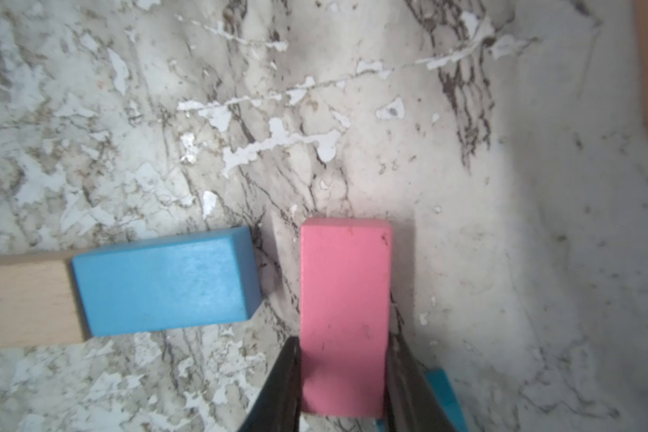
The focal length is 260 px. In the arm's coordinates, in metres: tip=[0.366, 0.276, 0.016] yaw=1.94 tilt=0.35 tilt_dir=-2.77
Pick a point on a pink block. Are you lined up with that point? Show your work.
Pink block: at (344, 316)
Going straight down, the gripper lands at: (339, 353)
Offset right in the image ≈ 0.001 m
Offset up in the image ≈ 0.019 m
Image right, in the arm's axes = (cos(yaw), sin(yaw)) = (cos(1.94), sin(1.94)) = (-0.361, 0.933)
Image up, in the arm's axes = (-sin(yaw), cos(yaw)) = (-0.933, -0.361)
Move = offset right · image right + offset up · image up = 0.001 · (-0.361, 0.933) + 0.019 · (-0.933, -0.361) = (-0.018, -0.006) m
Target = tip + move = (0.366, 0.276) + (-0.018, -0.006) = (0.348, 0.270) m
Distance to move = √((-0.018)² + (-0.006)²) = 0.019 m
Lined up (within 0.02 m)? 0.019 < 0.02, so yes
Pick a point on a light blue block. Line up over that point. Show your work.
Light blue block: at (165, 282)
Going straight down, the gripper lands at: (339, 353)
Offset right in the image ≈ -0.058 m
Offset up in the image ≈ 0.027 m
Image right, in the arm's axes = (cos(yaw), sin(yaw)) = (cos(1.94), sin(1.94)) = (-0.361, 0.933)
Image up, in the arm's axes = (-sin(yaw), cos(yaw)) = (-0.933, -0.361)
Move = offset right · image right + offset up · image up = -0.058 · (-0.361, 0.933) + 0.027 · (-0.933, -0.361) = (-0.004, -0.064) m
Target = tip + move = (0.366, 0.276) + (-0.004, -0.064) = (0.362, 0.212) m
Distance to move = √((-0.004)² + (-0.064)²) = 0.064 m
Already lined up (within 0.02 m)? 0.064 ≥ 0.02, so no
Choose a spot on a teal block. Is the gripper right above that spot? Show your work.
Teal block: at (443, 389)
Going straight down, the gripper lands at: (339, 353)
Offset right in the image ≈ 0.038 m
Offset up in the image ≈ -0.013 m
Image right, in the arm's axes = (cos(yaw), sin(yaw)) = (cos(1.94), sin(1.94)) = (-0.361, 0.933)
Image up, in the arm's axes = (-sin(yaw), cos(yaw)) = (-0.933, -0.361)
Move = offset right · image right + offset up · image up = 0.038 · (-0.361, 0.933) + (-0.013) · (-0.933, -0.361) = (-0.002, 0.040) m
Target = tip + move = (0.366, 0.276) + (-0.002, 0.040) = (0.364, 0.316) m
Distance to move = √((-0.002)² + 0.040²) = 0.040 m
Lined up (within 0.02 m)? 0.040 ≥ 0.02, so no
